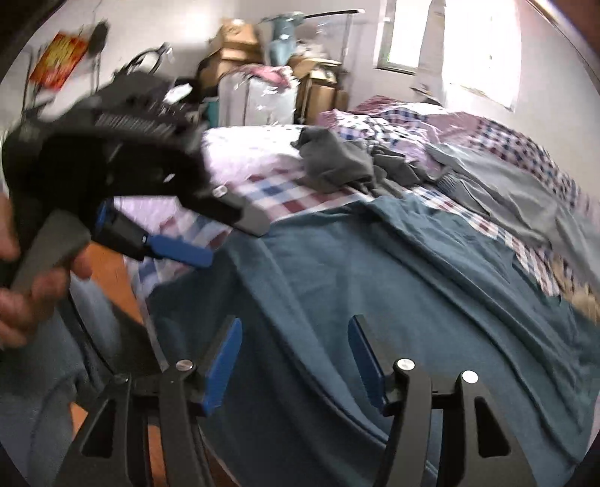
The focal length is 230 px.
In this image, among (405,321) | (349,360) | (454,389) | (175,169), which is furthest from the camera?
(405,321)

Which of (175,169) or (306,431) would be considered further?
(306,431)

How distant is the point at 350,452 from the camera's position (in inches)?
3.73

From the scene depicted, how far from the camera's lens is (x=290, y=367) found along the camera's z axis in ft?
0.432

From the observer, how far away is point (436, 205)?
1.360 ft

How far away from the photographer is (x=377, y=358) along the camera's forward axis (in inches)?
3.08

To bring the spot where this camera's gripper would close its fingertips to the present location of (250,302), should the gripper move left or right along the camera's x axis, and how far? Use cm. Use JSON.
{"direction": "left", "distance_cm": 3.5}

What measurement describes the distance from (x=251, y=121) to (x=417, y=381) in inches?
54.15

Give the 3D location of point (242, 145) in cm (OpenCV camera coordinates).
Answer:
(-12.3, -26.2, 46.9)

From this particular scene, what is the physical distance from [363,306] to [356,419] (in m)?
0.090

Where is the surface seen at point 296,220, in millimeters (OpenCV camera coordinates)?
(0, -41, 238)

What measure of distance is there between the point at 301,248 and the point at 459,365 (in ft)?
0.568

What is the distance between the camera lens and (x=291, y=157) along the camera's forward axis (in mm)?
412

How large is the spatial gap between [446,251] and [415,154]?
53.7 centimetres

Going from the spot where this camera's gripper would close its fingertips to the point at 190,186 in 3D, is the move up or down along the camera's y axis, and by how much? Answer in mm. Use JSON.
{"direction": "up", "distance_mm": 71}

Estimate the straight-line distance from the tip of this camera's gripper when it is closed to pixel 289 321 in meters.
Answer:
0.022

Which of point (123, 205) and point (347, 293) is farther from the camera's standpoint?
point (123, 205)

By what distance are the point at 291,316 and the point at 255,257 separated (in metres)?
0.061

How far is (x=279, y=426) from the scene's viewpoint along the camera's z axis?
4.48 inches

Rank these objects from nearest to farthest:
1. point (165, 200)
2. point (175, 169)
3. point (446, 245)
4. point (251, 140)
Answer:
point (175, 169) → point (446, 245) → point (165, 200) → point (251, 140)

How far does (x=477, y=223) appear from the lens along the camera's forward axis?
0.383 metres

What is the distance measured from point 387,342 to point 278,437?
10.0 centimetres

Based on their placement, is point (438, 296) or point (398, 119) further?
point (398, 119)

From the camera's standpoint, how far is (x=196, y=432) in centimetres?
4.8

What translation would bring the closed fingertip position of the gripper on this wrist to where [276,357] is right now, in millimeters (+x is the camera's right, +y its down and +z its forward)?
(-13, 26, 9)

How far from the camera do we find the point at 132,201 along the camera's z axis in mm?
326

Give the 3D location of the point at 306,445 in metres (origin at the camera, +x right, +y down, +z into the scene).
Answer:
(0.006, 0.109, 0.103)
